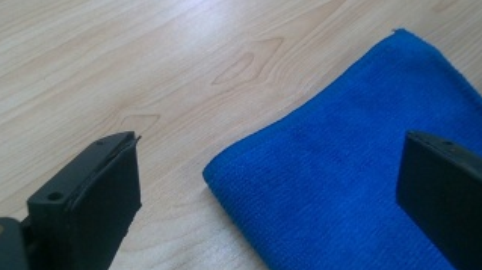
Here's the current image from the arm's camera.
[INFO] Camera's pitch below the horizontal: 59°
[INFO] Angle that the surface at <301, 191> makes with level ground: 15°
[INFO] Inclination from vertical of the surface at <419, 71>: 67°
